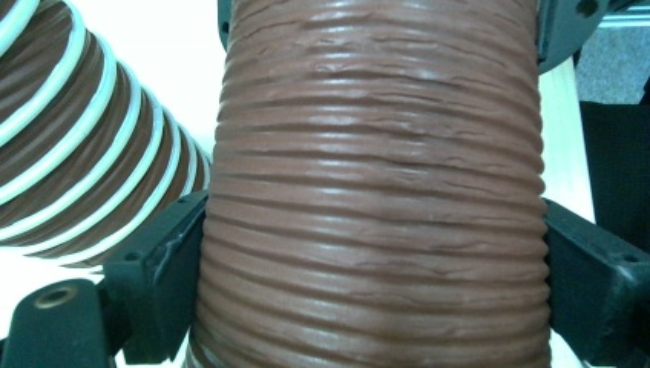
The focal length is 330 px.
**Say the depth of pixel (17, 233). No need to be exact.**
Pixel (17, 233) sits about 0.11 m away.

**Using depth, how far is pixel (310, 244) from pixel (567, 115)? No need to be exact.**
Just about 0.19 m.

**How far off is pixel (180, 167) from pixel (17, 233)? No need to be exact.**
Approximately 0.06 m.

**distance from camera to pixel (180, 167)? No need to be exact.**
That's 0.15 m.

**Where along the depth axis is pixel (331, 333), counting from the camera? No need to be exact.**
Maybe 0.05 m.

